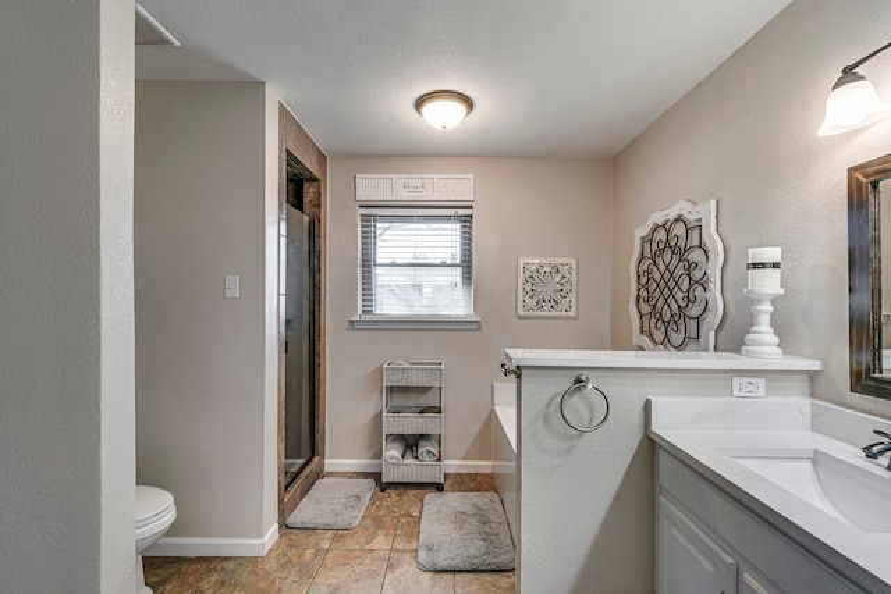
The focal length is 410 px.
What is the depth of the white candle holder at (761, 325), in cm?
145.1
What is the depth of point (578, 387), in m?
1.418
